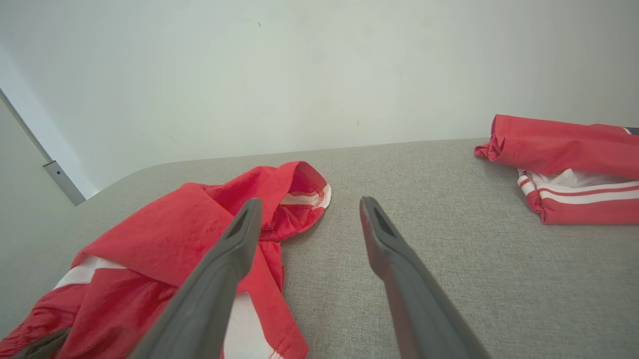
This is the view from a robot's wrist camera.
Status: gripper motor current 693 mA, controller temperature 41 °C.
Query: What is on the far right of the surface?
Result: It is a folded piece of red fabric with white parts, likely clothing.
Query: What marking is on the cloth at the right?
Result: It has white bands with a thin red line between them.
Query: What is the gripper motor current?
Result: 693 mA
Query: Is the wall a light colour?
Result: Yes, the wall is whitish.
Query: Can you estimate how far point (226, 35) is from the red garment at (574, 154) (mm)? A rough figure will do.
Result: 663 mm
